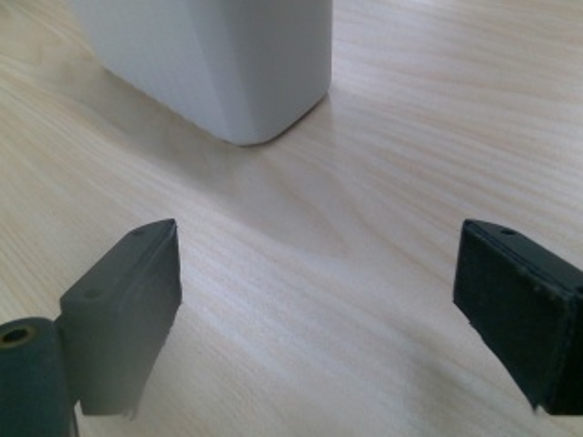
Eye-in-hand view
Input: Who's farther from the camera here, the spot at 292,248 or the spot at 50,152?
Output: Farther: the spot at 50,152
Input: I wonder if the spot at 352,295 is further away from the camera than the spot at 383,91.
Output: No.
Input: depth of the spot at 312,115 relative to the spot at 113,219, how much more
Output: It's 2.6 centimetres farther away.
